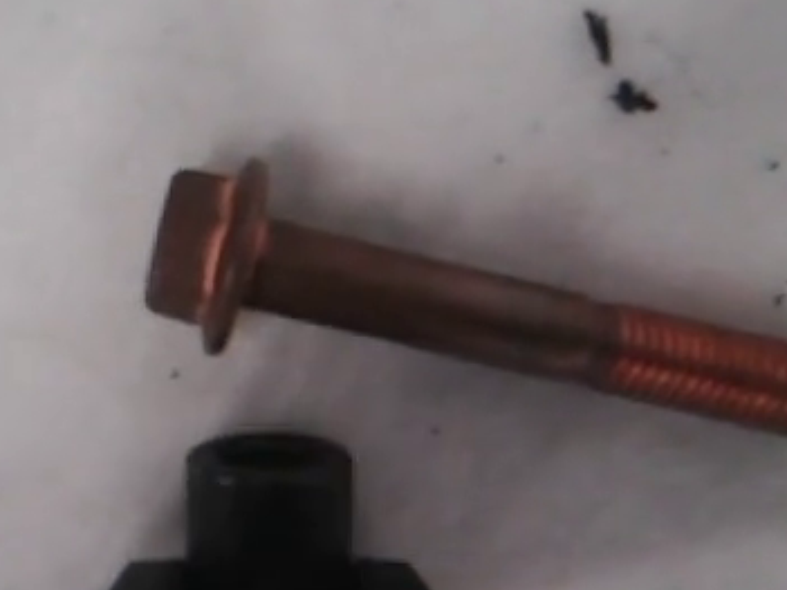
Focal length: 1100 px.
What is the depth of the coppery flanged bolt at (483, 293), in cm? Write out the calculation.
Actual size ≈ 6.4 cm
Edges: (153, 245), (765, 334)
Size in the image = sqrt((765 - 153)^2 + (334 - 245)^2) = 618 px
Distance from the camera = focal length * actual size / size in the image = 1100 * 6.4 / 618 = 11.4 cm
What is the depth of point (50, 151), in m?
0.122
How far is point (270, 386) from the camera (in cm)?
12.6
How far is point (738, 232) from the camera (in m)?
0.122
